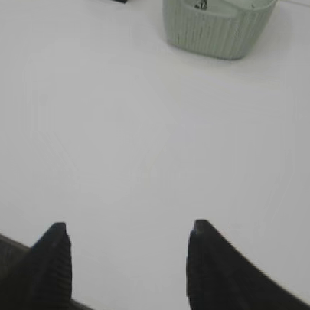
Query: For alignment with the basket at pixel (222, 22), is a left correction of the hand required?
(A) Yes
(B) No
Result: B
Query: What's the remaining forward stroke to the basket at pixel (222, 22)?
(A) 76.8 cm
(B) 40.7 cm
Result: B
